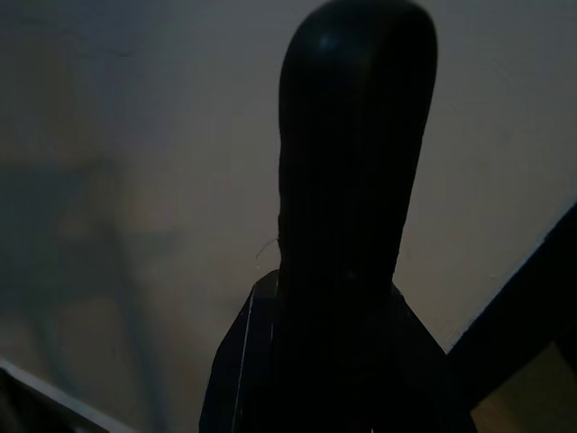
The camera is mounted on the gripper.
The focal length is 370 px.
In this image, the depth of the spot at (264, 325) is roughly 7 centimetres.
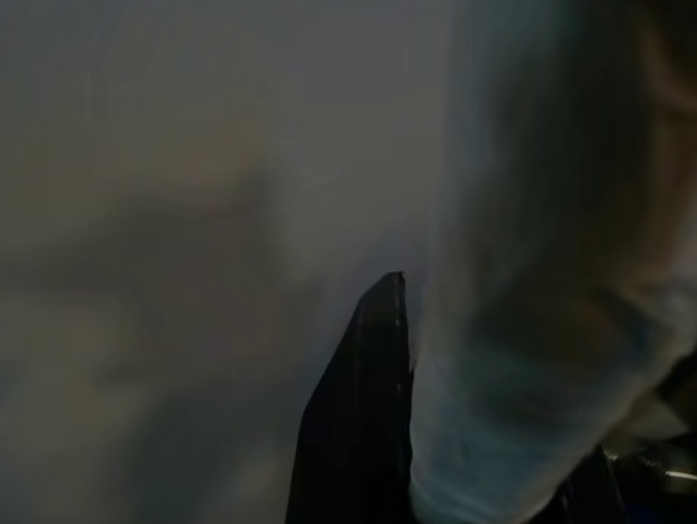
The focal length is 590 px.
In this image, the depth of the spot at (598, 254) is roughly 5 centimetres.
